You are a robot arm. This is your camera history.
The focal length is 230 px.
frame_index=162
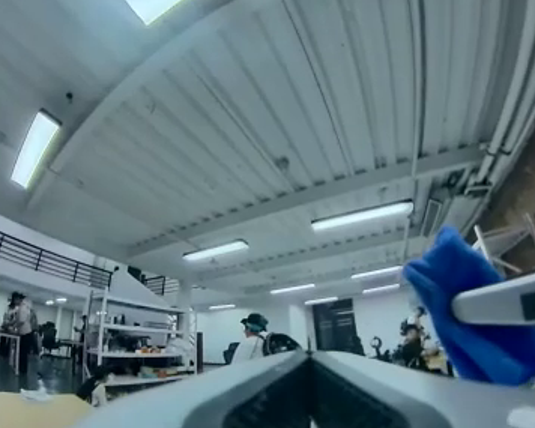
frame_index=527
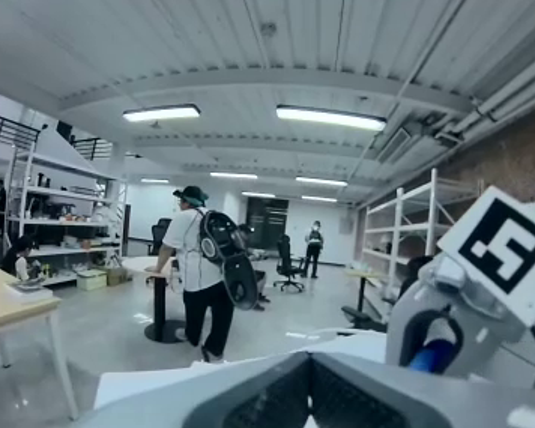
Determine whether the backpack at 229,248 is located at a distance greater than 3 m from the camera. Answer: no
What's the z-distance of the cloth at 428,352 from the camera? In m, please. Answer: 0.15
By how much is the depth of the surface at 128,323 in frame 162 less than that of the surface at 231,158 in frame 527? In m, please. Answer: 1.17
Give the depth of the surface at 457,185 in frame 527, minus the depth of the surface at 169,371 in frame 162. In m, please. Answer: -1.53
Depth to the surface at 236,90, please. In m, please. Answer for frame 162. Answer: 1.53
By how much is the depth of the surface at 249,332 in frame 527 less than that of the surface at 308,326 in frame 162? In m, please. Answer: 1.89
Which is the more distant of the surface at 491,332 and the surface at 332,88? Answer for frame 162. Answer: surface at 332,88
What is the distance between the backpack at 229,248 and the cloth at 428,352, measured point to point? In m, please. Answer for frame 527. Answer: 1.61
